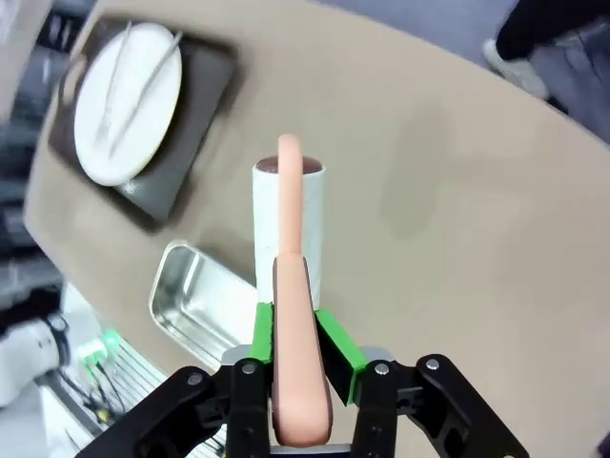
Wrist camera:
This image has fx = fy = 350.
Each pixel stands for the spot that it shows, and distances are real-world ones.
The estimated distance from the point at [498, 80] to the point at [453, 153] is 108 mm.
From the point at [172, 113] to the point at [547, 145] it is 483 mm.
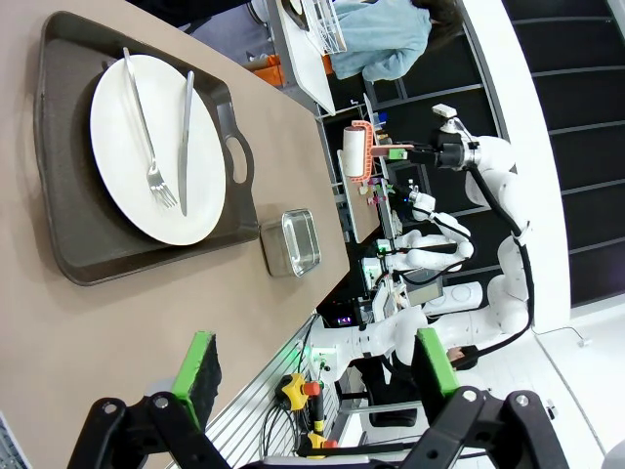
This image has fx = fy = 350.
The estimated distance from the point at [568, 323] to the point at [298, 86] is 4861 mm.
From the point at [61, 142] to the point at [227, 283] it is 320 mm.
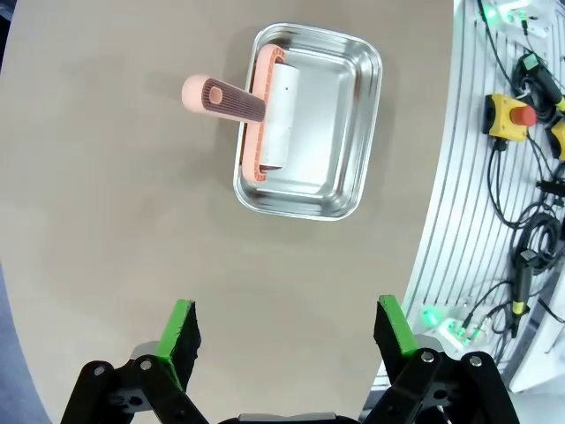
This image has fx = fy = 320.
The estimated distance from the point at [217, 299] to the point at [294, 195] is 160 mm.
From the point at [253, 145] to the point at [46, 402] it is 602 mm.
